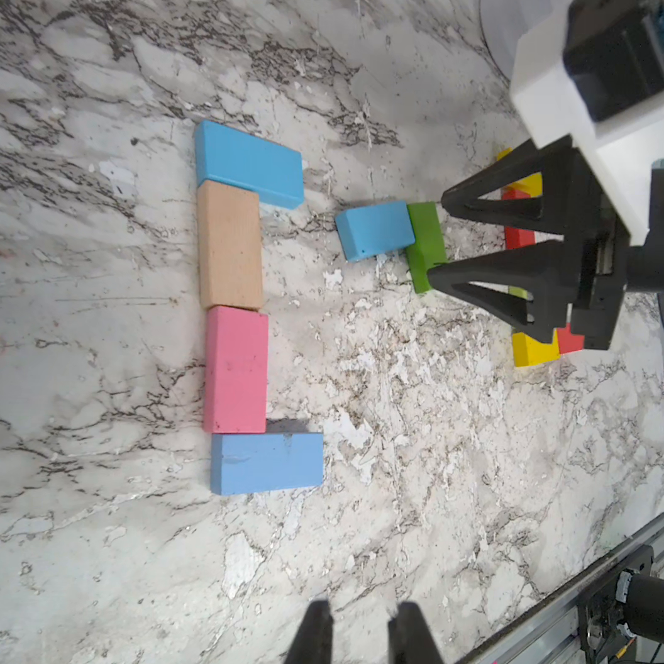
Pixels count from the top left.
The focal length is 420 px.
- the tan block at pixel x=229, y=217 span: 6.0 centimetres
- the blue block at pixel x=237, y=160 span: 6.0 centimetres
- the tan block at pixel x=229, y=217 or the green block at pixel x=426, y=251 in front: The tan block
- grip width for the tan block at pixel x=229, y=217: 3.2 centimetres
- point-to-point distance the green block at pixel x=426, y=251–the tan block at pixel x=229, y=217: 14.9 centimetres
